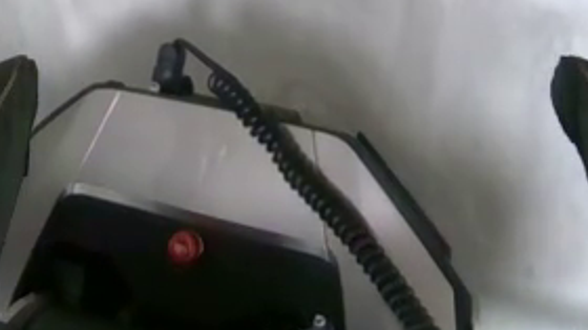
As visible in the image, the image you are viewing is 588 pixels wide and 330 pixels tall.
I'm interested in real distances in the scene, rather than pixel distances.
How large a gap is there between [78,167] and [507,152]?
437 mm

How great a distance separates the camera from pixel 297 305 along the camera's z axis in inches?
21.32

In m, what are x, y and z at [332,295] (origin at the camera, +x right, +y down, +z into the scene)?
(0.028, 0.097, 0.534)

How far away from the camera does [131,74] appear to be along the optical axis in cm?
84.9

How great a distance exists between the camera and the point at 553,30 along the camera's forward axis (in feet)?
2.371

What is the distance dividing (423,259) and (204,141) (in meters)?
0.190

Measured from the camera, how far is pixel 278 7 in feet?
2.619

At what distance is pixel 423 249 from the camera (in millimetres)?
525

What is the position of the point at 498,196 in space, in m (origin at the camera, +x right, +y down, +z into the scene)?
(0.213, 0.031, 0.744)

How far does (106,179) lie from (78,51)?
1.162 feet

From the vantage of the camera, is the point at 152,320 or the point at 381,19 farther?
the point at 381,19

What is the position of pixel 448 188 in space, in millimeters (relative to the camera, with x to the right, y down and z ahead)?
(164, 23, 757)

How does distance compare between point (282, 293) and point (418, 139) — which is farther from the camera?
point (418, 139)

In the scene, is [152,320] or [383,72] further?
[383,72]

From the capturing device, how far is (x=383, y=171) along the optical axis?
1.778 feet

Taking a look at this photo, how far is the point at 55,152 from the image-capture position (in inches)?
23.22

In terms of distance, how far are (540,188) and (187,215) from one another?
38.1 centimetres

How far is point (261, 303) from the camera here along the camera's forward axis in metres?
0.548

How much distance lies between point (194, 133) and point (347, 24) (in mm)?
298

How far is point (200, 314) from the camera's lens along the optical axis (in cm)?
56.0

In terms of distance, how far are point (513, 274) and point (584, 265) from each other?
69mm
